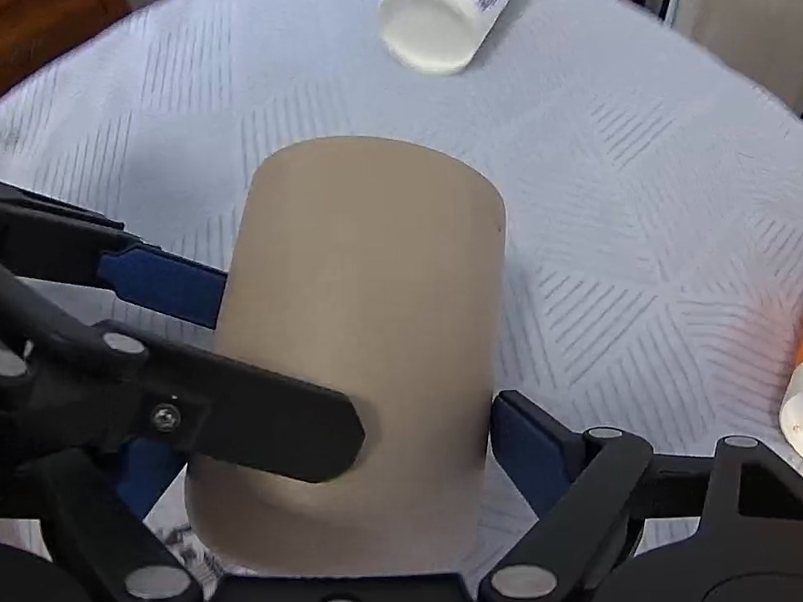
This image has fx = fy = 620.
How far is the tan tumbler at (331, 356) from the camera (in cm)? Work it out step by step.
Real size ≈ 5.9 cm
Endpoints: (216, 343), (493, 376)
Apparent size = sqrt((493 - 216)^2 + (376 - 343)^2) = 279 px
Distance = focal length * real size / apparent size = 620 * 5.9 / 279 = 13.1 cm
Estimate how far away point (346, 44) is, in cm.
32.6
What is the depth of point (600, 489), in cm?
7.6
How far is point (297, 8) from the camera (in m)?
0.35
